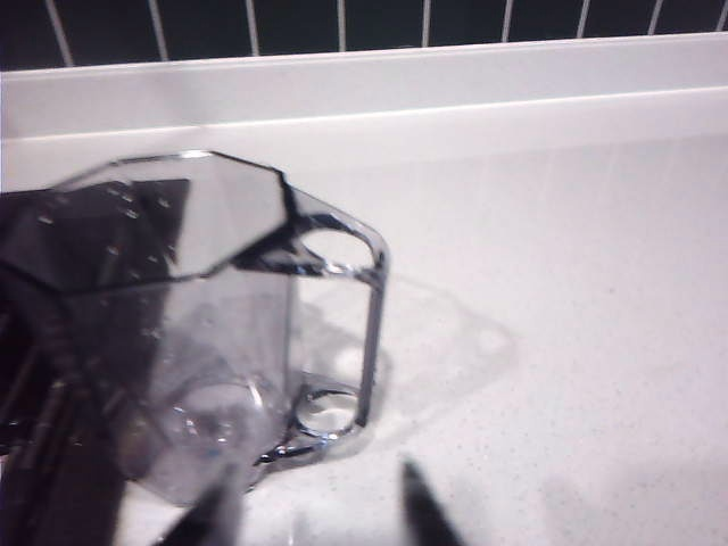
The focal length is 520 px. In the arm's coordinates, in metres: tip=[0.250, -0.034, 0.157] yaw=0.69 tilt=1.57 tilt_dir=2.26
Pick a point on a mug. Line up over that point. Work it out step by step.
Mug: at (216, 340)
Where the gripper would land: below the image
Error right in the image ≈ -0.035 m
Error up in the image ≈ 0.047 m
Image right, in the arm's axes = (cos(yaw), sin(yaw)) = (cos(0.69), sin(0.69)) = (0.771, 0.637)
Image up, in the arm's axes = (-sin(yaw), cos(yaw)) = (-0.637, 0.771)
Move = error right × image right + error up × image up = -0.035 × (0.771, 0.637) + 0.047 × (-0.637, 0.771) = (-0.057, 0.014) m
Goal = tip + move = (0.250, -0.034) + (-0.057, 0.014) = (0.193, -0.020) m
Distance to move = √((-0.057)² + 0.014²) = 0.059 m
Lined up to begin with (within 0.02 m)? 0.059 ≥ 0.02, so no
